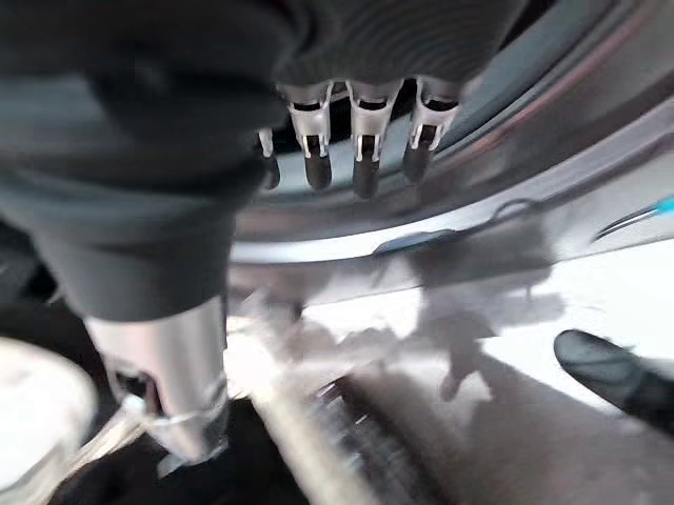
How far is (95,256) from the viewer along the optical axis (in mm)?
55

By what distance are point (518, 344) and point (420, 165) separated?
0.497 metres

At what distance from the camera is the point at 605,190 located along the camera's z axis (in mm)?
245

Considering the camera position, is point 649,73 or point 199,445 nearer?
point 199,445

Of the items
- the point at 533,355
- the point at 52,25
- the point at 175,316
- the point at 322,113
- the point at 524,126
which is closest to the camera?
the point at 52,25

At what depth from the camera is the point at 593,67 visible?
0.162 m

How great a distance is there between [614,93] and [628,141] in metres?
0.046

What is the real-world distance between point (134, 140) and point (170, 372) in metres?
0.048

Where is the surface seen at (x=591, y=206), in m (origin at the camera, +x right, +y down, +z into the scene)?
(0.217, -0.050, 0.268)

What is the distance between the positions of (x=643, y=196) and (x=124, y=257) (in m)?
0.343

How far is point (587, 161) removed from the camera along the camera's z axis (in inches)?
8.60

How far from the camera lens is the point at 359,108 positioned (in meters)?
0.125

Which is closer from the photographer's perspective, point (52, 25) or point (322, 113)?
point (52, 25)

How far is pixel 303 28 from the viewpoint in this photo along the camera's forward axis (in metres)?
0.053

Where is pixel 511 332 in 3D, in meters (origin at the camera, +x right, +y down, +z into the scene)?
(0.307, 0.104, 0.540)

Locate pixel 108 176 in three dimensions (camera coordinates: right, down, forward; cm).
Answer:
(-3.1, -1.3, 4.8)

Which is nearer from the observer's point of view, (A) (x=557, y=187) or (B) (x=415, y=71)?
(B) (x=415, y=71)

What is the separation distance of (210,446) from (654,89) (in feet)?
0.852

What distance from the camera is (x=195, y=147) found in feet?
0.168

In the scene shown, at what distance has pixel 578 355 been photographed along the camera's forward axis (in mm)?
483

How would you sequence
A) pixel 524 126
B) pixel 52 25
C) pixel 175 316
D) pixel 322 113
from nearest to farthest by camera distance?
1. pixel 52 25
2. pixel 175 316
3. pixel 322 113
4. pixel 524 126

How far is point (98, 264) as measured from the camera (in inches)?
2.21
